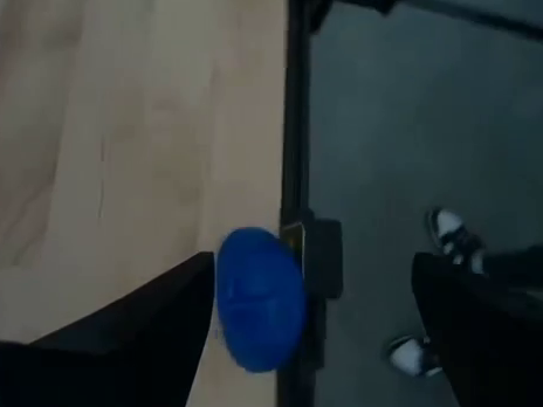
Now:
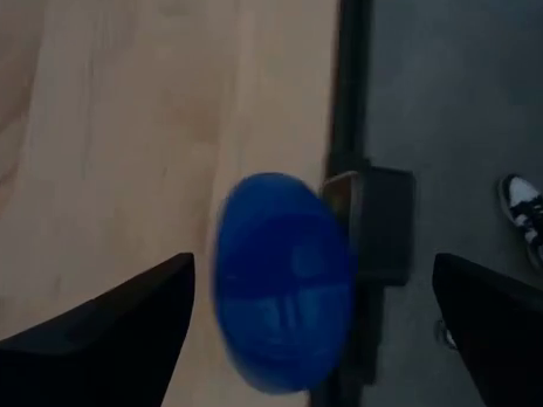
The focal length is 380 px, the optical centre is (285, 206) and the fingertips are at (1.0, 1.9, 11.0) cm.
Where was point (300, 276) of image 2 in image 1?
[273, 290]
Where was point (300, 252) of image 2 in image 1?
[271, 276]
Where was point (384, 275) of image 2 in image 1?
[325, 291]
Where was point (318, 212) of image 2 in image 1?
[280, 251]
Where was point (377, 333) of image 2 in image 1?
[323, 331]
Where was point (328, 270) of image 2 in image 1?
[289, 286]
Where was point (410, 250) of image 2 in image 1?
[341, 275]
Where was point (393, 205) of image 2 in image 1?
[328, 244]
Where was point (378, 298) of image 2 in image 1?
[323, 306]
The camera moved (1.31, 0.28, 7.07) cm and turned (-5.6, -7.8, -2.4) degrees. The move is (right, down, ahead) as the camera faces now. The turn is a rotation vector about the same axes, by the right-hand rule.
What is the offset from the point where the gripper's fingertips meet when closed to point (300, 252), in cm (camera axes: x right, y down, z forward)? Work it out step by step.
Match in image 1: (271, 276)
Lens distortion: small
Without the rotation = (271, 276) rotated by (5.6, 7.8, 2.4) degrees = (321, 239)
Disparity in x = 321 − 300 = 21 px
Pixels from centre = 321 − 285 = 36 px
Depth = (focal length × move right − pixels from centre × move ahead) ÷ disparity = (380 × 1.31 − 36 × 7.07) ÷ 21 = (497.8 − 254.52) ÷ 21 = 243.28 ÷ 21 = 11.6 cm
Right of the camera = (x − centre x) × depth ÷ focal length = (300 − 285) × 11.6 ÷ 380 = 0.5 cm
Down from the camera = (y − centre y) × depth ÷ focal length = (252 − 206) × 11.6 ÷ 380 = 1.4 cm
From the fingertips = (right, down, depth) − fingertips = (0.5, 1.4, 11.6) − (1.0, 1.9, 11.0) = (-0.5, -0.5, 0.6) cm
Between the fingers? maybe
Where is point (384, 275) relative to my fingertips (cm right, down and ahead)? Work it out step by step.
Match in image 1: (325, 291)
Lens distortion: small
Without the rotation = (325, 291) rotated by (5.6, 7.8, 2.4) degrees = (374, 257)
Disparity in y = 257 − 275 = -18 px
Pixels from centre = 257 − 206 = 51 px
Depth = (focal length × move down − pixels from centre × move ahead) ÷ disparity = (380 × 0.28 − 51 × 7.07) ÷ (-18) = (106.4 − 360.57) ÷ (-18) = -254.17 ÷ (-18) = 14.1 cm
Right of the camera = (x − centre x) × depth ÷ focal length = (384 − 285) × 14.1 ÷ 380 = 3.7 cm
Down from the camera = (y − centre y) × depth ÷ focal length = (275 − 206) × 14.1 ÷ 380 = 2.6 cm
From the fingertips = (right, down, depth) − fingertips = (3.7, 2.6, 14.1) − (1.0, 1.9, 11.0) = (2.7, 0.7, 3.1) cm
Between the fingers? no
